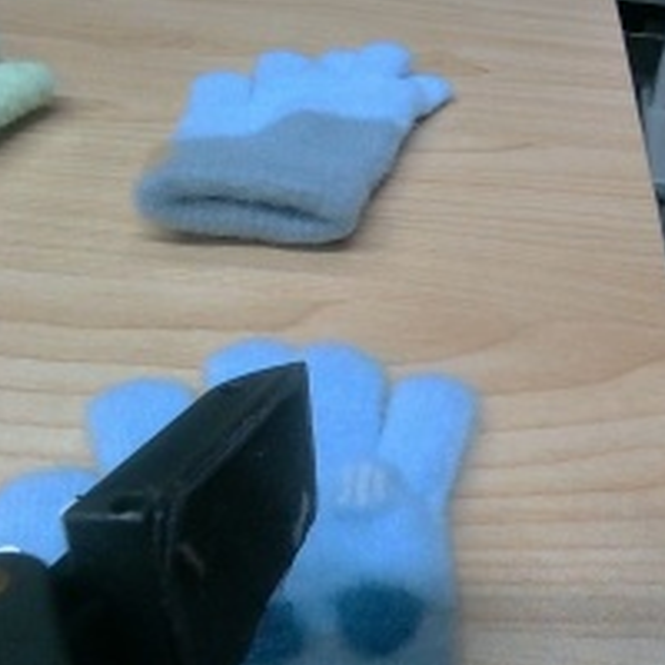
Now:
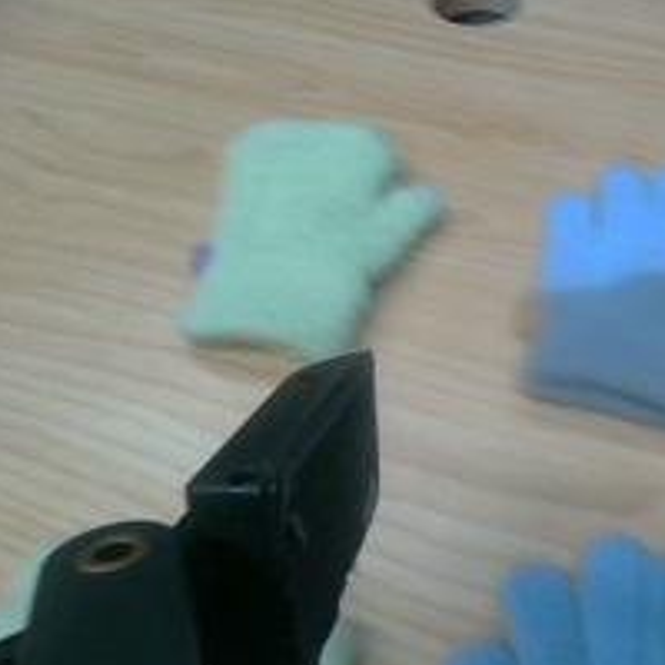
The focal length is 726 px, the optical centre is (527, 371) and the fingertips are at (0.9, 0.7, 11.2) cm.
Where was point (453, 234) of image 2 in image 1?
[76, 117]
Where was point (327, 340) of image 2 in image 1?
out of view
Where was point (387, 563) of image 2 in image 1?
out of view
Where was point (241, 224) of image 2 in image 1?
out of view
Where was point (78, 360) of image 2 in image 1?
out of view
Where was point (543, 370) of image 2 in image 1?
[161, 186]
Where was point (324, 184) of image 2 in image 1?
out of view
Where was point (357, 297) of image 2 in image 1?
out of view
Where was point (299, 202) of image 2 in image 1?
out of view
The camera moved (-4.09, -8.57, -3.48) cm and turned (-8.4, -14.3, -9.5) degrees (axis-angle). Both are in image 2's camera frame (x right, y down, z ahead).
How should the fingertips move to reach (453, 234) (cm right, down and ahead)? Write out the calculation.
Same point in image 1: (76, 117)
Lens distortion: small
Corrected for the turn = (76, 117) rotated by (8.4, 14.3, 9.5) degrees = (328, -30)
Shift in y = -30 - 234 = -264 px
Pixels from centre = -30 - 371 = -401 px
Depth = (focal length * move down - pixels from centre * move ahead) / shift = (726 * (-8.57) - (-401) * (-3.48)) / (-264) = (-6221.82 - 1395.48) / (-264) = -7617.3 / (-264) = 28.9 cm
Right of the camera = (x - centre x) * depth / focal length = (453 - 527) * 28.9 / 726 = -2.9 cm
Down from the camera = (y - centre y) * depth / focal length = (234 - 371) * 28.9 / 726 = -5.5 cm
Offset = (right, down, depth) - fingertips = (-2.9, -5.5, 28.9) - (0.9, 0.7, 11.2) = (-3.8, -6.2, 17.7) cm
Between the fingers? no
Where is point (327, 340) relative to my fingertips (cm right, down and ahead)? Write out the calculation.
Same point in image 1: out of view, so can't triangulate
Depth by eye ≈ 23.7 cm
Right of the camera = (x - centre x) * depth / focal length = (327 - 527) * 23.7 / 726 = -6.5 cm
Down from the camera = (y - centre y) * depth / focal length = (340 - 371) * 23.7 / 726 = -1.0 cm
Offset = (right, down, depth) - fingertips = (-6.5, -1.0, 23.7) - (0.9, 0.7, 11.2) = (-7.4, -1.7, 12.5) cm
Between the fingers? no
